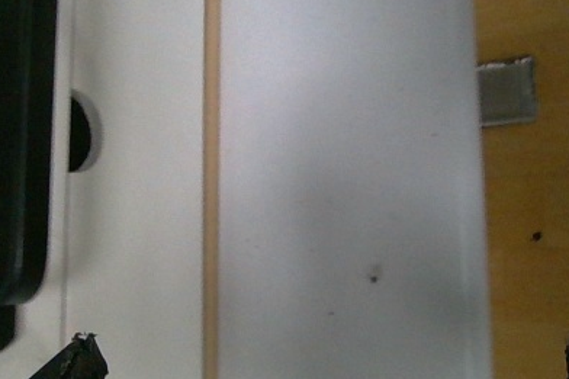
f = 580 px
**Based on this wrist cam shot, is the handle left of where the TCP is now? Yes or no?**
Yes.

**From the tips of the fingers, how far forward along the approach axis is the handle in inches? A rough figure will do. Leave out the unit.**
5

